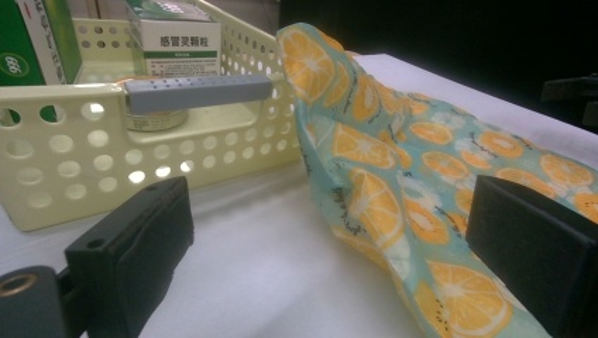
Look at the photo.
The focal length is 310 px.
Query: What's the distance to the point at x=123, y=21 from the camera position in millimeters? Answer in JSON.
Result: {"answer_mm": 361}
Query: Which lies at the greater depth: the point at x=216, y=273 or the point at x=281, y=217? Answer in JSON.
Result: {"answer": "point at x=281, y=217"}
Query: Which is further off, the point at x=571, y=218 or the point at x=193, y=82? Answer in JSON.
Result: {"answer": "point at x=193, y=82"}
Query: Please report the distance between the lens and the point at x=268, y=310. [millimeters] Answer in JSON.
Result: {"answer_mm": 154}
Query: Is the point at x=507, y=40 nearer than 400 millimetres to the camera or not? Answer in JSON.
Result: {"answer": false}
